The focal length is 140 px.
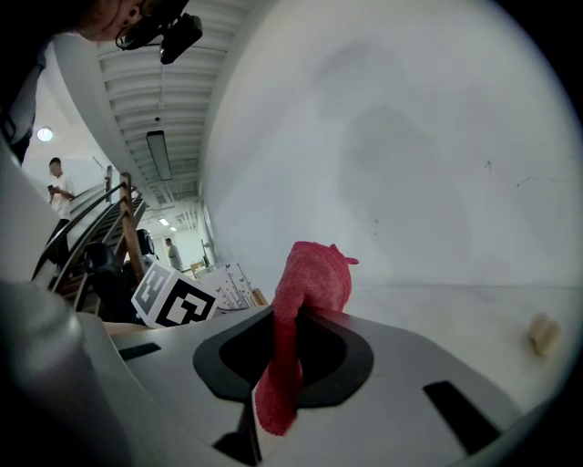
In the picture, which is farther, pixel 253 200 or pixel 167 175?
pixel 167 175

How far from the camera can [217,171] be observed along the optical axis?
116.0cm

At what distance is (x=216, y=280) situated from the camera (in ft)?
0.765

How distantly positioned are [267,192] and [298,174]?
204 mm

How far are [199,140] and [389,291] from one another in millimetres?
2607

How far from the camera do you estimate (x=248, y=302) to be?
261mm

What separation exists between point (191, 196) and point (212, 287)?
378.1cm

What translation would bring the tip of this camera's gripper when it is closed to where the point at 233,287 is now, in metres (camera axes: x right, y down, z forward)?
(-0.104, 0.050, 0.146)

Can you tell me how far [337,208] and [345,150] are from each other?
5.80 inches

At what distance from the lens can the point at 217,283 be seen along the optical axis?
233 mm

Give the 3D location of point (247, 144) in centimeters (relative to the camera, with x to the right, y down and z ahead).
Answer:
(-21.7, -46.8, 61.6)

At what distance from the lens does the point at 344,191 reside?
1.068 feet

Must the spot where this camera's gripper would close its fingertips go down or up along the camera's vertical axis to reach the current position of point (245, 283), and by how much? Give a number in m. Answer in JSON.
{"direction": "down", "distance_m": 0.048}

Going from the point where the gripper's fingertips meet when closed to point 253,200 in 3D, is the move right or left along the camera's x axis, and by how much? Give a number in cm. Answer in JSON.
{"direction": "left", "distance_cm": 18.3}

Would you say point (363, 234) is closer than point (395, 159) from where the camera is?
No

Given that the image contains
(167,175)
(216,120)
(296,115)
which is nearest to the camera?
(296,115)

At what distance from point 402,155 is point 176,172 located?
3.141 m

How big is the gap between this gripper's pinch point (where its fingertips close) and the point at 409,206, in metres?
0.293

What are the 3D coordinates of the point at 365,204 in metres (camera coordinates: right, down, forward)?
(0.177, -0.072, 0.293)

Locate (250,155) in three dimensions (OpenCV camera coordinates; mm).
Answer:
(-199, -403, 623)

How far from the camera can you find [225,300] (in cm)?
22.9

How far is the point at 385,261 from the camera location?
0.282 m

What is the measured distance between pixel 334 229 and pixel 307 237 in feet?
0.378

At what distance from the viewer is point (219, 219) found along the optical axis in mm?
1496

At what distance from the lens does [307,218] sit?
0.446 metres

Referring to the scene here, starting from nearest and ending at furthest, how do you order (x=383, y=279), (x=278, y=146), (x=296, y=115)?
(x=383, y=279), (x=296, y=115), (x=278, y=146)

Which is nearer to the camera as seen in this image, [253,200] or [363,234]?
[363,234]
